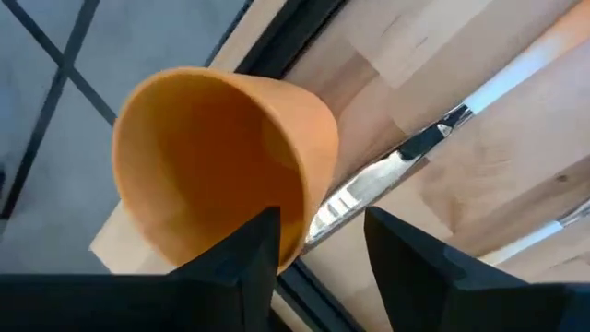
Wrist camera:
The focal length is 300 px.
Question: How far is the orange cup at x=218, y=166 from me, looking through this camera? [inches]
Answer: Roughly 6.0 inches from the viewpoint.

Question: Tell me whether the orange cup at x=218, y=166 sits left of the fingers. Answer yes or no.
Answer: yes

